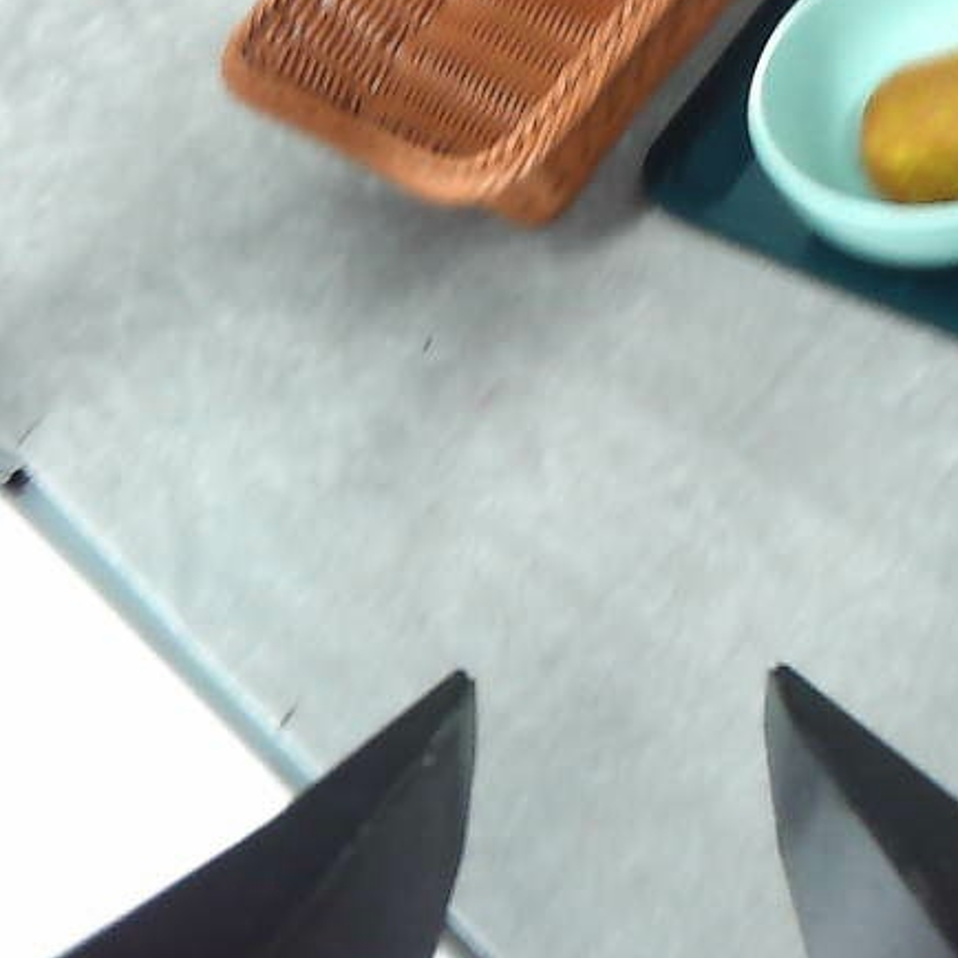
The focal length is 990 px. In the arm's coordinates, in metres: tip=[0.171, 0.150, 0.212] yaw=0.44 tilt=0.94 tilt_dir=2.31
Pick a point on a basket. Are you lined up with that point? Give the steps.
Basket: pixel (477, 67)
Going straight down, the gripper lands at: (866, 884)
Gap right in the picture ~ -0.133 m
Gap up in the picture ~ 0.351 m
Picture right, in the arm's axes = (cos(yaw), sin(yaw)) = (cos(0.44), sin(0.44)) = (0.905, 0.426)
Picture up, in the arm's axes = (-sin(yaw), cos(yaw)) = (-0.426, 0.905)
Move = gap right * picture right + gap up * picture up = -0.133 * (0.905, 0.426) + 0.351 * (-0.426, 0.905) = (-0.270, 0.261) m
Target = tip + move = (0.171, 0.150) + (-0.270, 0.261) = (-0.099, 0.411) m
Length of the move = sqrt((-0.270)**2 + 0.261**2) = 0.376 m
Lined up (within 0.02 m)? 0.376 >= 0.02, so no
